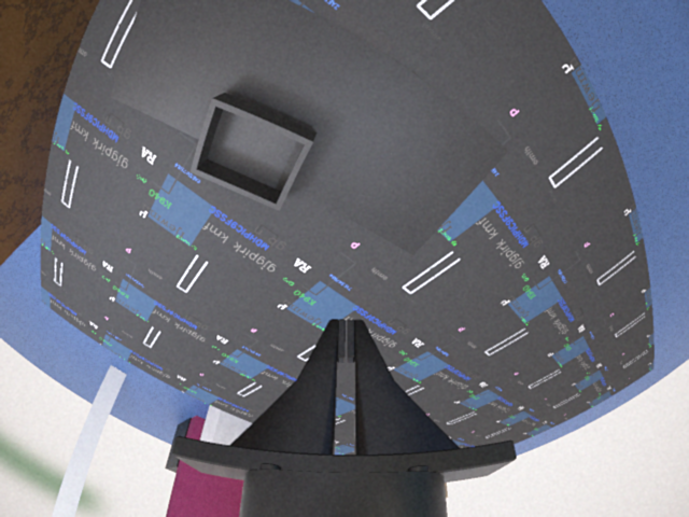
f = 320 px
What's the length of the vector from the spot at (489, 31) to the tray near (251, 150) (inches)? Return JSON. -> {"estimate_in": 12.6}
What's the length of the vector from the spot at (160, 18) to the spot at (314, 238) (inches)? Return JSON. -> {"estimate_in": 14.5}
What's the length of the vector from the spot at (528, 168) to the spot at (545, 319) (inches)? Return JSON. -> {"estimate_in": 13.9}
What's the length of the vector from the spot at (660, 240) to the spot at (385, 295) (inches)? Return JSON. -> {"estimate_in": 68.4}
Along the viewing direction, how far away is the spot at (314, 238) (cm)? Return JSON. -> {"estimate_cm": 45.7}
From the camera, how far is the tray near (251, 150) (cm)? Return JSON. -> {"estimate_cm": 37.0}
